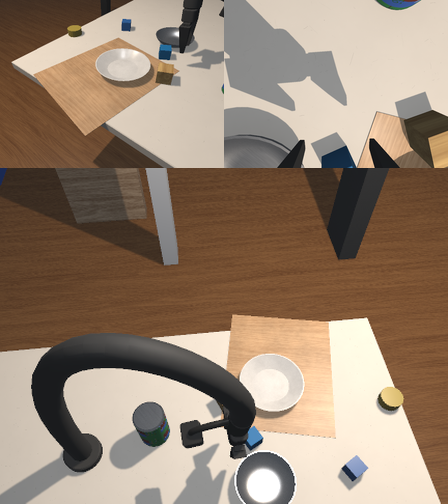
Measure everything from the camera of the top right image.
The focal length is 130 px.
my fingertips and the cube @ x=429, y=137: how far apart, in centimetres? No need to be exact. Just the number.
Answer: 10
